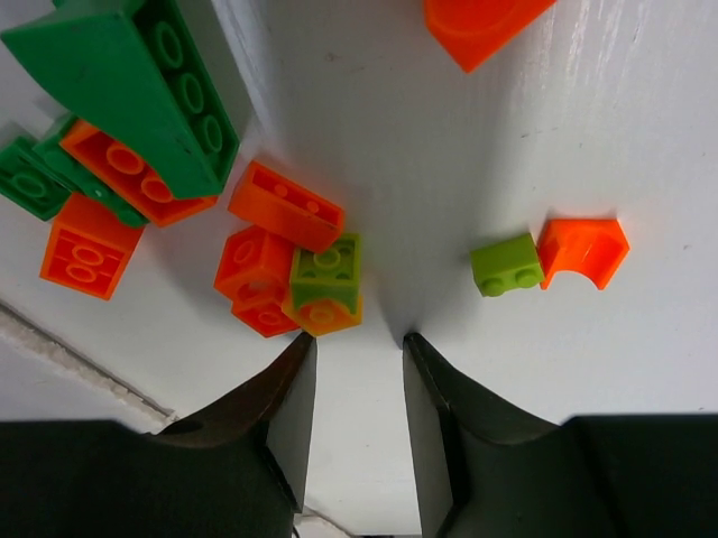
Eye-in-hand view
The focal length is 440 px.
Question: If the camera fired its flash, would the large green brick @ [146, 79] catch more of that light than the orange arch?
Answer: Yes

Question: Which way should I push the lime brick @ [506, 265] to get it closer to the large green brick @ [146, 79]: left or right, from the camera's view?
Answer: Left

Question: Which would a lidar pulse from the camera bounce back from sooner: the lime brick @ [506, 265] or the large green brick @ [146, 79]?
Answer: The large green brick

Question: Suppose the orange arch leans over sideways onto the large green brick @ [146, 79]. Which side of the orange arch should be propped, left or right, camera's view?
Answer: Left

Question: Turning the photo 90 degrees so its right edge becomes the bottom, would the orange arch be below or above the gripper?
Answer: Below

